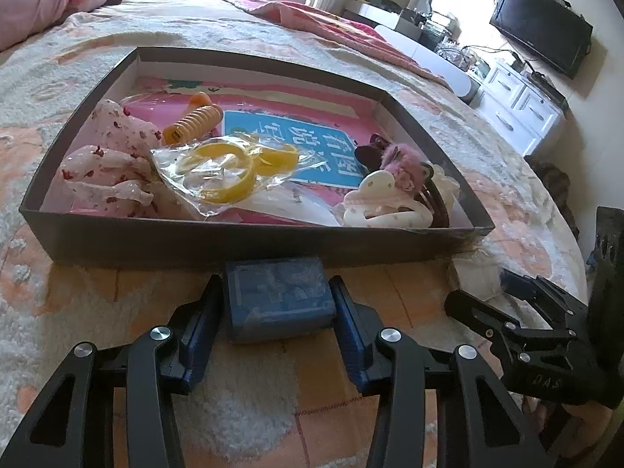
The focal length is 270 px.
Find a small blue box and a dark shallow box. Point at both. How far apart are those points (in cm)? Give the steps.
Small blue box: pixel (273, 298), depth ≈ 9.8 cm
Dark shallow box: pixel (72, 238), depth ≈ 8.8 cm
Difference in the image plane ≈ 8.6 cm
Depth difference = 9.8 − 8.8 = 1.0 cm
Total distance = √(difference in the image plane² + depth difference²) = √(8.6² + 1.0²) = 8.7 cm
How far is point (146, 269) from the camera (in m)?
0.113
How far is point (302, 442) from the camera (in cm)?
7.9
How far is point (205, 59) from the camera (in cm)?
24.1
